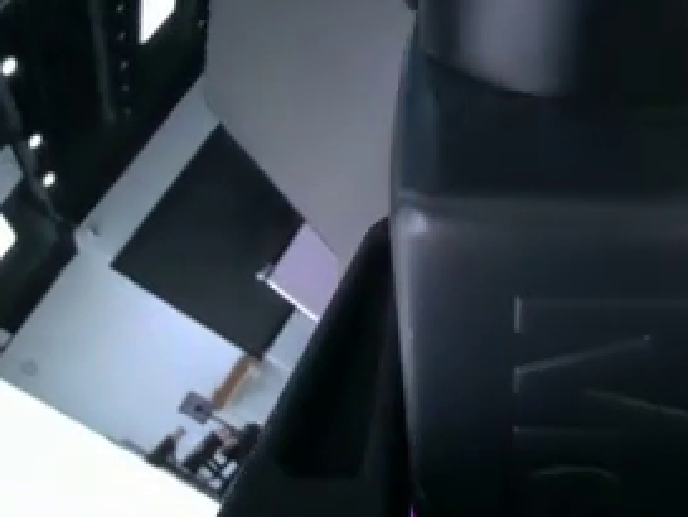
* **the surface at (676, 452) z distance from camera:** 7 cm
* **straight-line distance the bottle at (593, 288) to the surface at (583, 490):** 2 cm
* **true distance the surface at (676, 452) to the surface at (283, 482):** 4 cm
